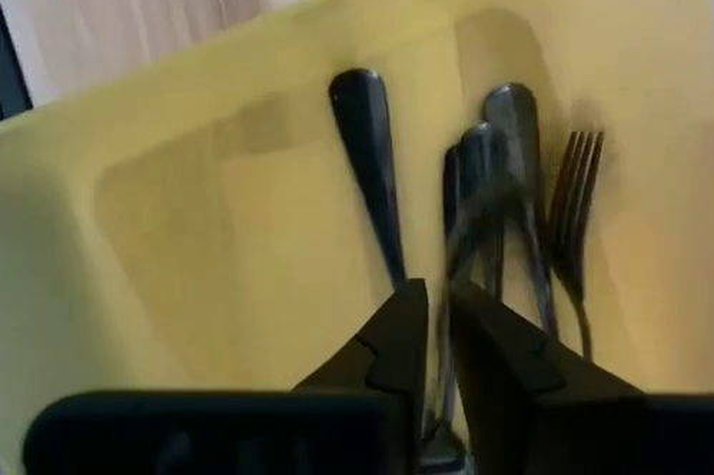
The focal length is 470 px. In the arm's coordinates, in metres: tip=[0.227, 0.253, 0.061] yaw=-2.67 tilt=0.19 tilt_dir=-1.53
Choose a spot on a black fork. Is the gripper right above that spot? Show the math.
Black fork: at (571, 201)
Going straight down, the gripper lands at: (409, 237)
Offset right in the picture ≈ 0.060 m
Offset up in the picture ≈ 0.013 m
Picture right, in the arm's axes = (cos(yaw), sin(yaw)) = (cos(-2.67), sin(-2.67)) = (-0.891, -0.454)
Picture up, in the arm's axes = (-sin(yaw), cos(yaw)) = (0.454, -0.891)
Move = offset right · picture right + offset up · picture up = 0.060 · (-0.891, -0.454) + 0.013 · (0.454, -0.891) = (-0.048, -0.039) m
Target = tip + move = (0.227, 0.253) + (-0.048, -0.039) = (0.179, 0.214) m
Length of the move = √((-0.048)² + (-0.039)²) = 0.062 m
Lined up (within 0.02 m)? 0.062 ≥ 0.02, so no
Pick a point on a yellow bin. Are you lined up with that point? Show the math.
Yellow bin: at (155, 252)
Going straight down, the gripper lands at: (409, 237)
Offset right in the picture ≈ -0.089 m
Offset up in the picture ≈ -0.003 m
Picture right, in the arm's axes = (cos(yaw), sin(yaw)) = (cos(-2.67), sin(-2.67)) = (-0.891, -0.454)
Picture up, in the arm's axes = (-sin(yaw), cos(yaw)) = (0.454, -0.891)
Move = offset right · picture right + offset up · picture up = -0.089 · (-0.891, -0.454) + (-0.003) · (0.454, -0.891) = (0.078, 0.043) m
Target = tip + move = (0.227, 0.253) + (0.078, 0.043) = (0.305, 0.296) m
Length of the move = √(0.078² + 0.043²) = 0.089 m
Lined up (within 0.02 m)? 0.089 ≥ 0.02, so no
